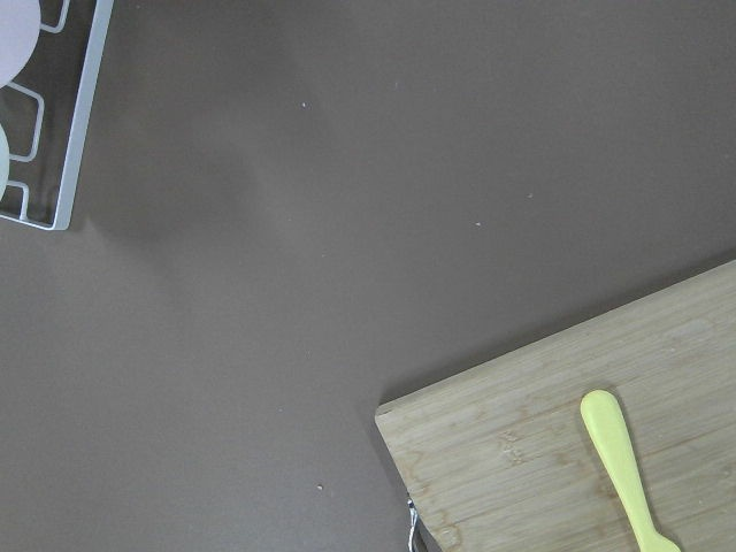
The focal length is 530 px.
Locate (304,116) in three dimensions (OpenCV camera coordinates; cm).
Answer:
(-4.2, -10.5, 34.7)

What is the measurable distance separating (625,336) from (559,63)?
6.61 inches

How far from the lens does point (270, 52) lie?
346 mm

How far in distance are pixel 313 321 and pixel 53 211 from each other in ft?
0.655

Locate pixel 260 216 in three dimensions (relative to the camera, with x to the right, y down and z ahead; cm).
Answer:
(-7.2, -4.2, 35.7)

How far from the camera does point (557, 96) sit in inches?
12.76

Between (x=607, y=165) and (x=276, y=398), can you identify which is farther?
(x=276, y=398)

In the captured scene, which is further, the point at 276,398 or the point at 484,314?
the point at 276,398

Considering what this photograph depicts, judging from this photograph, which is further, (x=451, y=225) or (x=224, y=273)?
(x=224, y=273)

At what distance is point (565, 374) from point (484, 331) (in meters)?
0.054

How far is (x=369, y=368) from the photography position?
356 millimetres

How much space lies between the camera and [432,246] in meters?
0.343

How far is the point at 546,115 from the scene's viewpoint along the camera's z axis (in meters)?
0.326

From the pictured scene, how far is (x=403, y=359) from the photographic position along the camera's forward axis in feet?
1.154

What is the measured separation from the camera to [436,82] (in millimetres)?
333

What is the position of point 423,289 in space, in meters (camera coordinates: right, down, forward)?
(0.036, 0.007, 0.346)

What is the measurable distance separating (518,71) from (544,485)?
0.255m

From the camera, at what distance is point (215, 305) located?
36.7 cm

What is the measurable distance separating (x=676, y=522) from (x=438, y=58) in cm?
31.9

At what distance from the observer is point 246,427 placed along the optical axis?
37.2cm

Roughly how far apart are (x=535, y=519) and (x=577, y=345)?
113 millimetres
